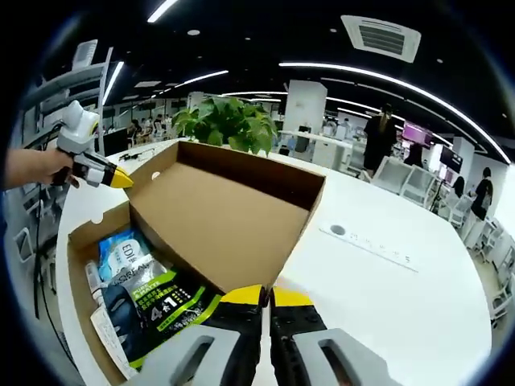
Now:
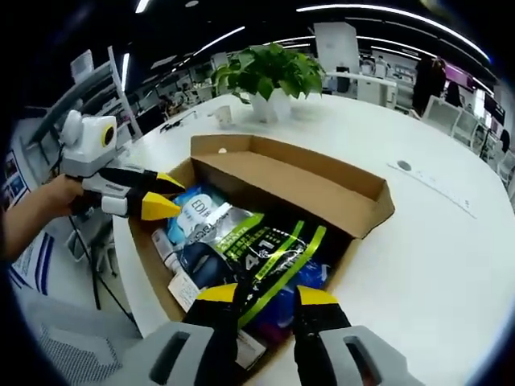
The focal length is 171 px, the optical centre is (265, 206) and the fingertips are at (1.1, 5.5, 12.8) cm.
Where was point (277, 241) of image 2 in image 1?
[180, 301]
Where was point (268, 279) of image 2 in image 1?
[166, 332]
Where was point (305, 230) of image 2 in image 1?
[204, 296]
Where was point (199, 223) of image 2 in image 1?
[125, 266]
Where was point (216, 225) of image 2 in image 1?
[136, 273]
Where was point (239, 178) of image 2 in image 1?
[159, 236]
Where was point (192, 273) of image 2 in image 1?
[110, 311]
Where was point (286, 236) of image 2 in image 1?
[188, 298]
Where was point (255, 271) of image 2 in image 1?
[157, 323]
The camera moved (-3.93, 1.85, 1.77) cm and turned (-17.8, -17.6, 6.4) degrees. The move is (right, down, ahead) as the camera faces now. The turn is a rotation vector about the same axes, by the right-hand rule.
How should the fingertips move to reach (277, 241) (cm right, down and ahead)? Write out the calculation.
Same point in image 1: (180, 301)
Lens distortion: too large to triangulate
Estimated depth ≈ 15.9 cm
Right of the camera = (x - centre x) · depth / focal length = (277 - 265) · 15.9 / 171 = 1.1 cm
Down from the camera = (y - centre y) · depth / focal length = (241 - 206) · 15.9 / 171 = 3.3 cm
Offset = (right, down, depth) - fingertips = (1.1, 3.3, 15.9) - (1.1, 5.5, 12.8) = (0.0, -2.2, 3.1) cm
If I closed now, would that point be between the fingertips? no
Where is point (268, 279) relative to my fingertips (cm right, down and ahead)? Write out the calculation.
Same point in image 1: (166, 332)
Lens distortion: too large to triangulate
Estimated depth ≈ 13.2 cm
Right of the camera ≈ 0.3 cm
Down from the camera ≈ 6.0 cm
Offset = (right, down, depth) - fingertips = (0.3, 6.0, 13.2) - (1.1, 5.5, 12.8) = (-0.8, 0.5, 0.4) cm
If I closed now, would that point be between the fingertips? yes
